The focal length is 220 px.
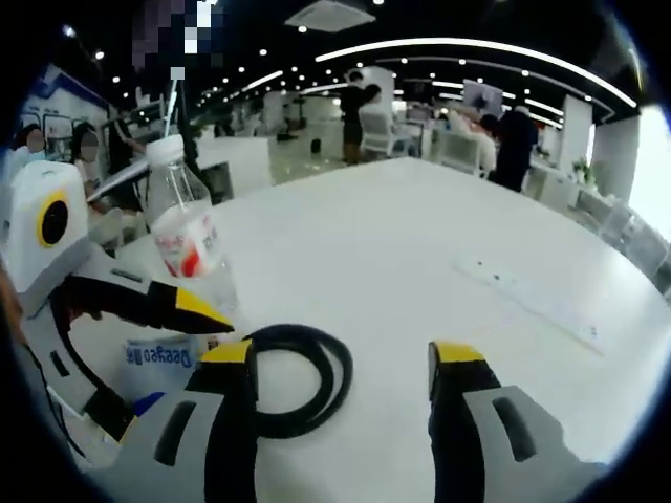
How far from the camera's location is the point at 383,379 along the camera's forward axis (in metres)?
0.151

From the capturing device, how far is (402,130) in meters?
2.720

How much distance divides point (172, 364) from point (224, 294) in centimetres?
8.9

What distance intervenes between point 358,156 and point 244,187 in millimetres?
1916

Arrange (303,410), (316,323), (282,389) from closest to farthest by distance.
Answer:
(303,410) < (282,389) < (316,323)

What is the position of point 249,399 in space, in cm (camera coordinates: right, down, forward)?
(-3.9, 6.5, 7.3)

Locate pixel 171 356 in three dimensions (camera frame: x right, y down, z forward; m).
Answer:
(-0.148, 0.096, 0.135)

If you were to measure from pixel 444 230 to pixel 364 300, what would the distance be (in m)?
0.213

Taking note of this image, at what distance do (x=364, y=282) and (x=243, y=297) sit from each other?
13.6 cm

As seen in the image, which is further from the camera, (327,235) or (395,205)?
(395,205)

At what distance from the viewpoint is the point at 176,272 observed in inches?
5.93

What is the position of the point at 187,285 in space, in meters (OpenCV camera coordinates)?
(-0.134, 0.034, 0.160)

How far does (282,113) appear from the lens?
14.021 feet

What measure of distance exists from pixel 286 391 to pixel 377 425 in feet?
0.241

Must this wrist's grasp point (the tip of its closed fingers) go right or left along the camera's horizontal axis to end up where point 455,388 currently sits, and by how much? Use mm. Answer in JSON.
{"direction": "right", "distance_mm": 33}

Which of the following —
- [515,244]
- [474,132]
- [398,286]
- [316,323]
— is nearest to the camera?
[316,323]

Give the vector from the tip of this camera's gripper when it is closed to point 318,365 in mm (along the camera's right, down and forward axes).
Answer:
(-29, 39, 32)

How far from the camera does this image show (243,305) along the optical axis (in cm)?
21.5

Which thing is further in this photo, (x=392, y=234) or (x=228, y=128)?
(x=228, y=128)

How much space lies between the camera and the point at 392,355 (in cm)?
17.0

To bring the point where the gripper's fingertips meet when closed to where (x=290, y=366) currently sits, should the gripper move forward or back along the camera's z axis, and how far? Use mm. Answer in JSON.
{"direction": "forward", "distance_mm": 34}

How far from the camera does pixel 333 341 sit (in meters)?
0.174

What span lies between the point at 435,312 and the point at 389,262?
0.304ft

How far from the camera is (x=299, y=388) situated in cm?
14.5

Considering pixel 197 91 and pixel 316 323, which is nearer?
pixel 316 323

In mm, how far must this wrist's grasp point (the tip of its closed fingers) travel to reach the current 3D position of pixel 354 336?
65

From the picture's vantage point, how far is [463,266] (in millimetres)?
267
